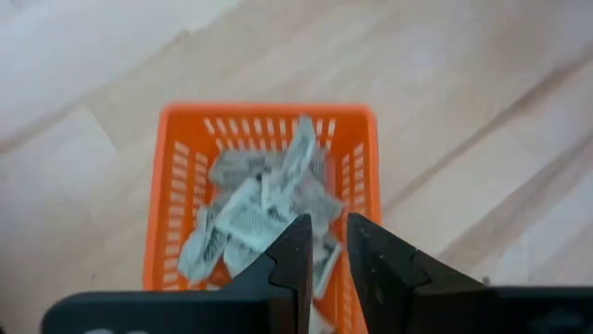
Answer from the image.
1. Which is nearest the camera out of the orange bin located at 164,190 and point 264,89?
The orange bin located at 164,190.
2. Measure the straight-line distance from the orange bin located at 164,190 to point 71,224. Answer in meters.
Roughly 0.102 m.
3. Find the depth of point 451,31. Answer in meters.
0.229 m.
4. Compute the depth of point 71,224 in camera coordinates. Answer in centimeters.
20.3 cm or so.
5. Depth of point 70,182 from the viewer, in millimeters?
It's 208 mm away.
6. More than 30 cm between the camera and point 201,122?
no
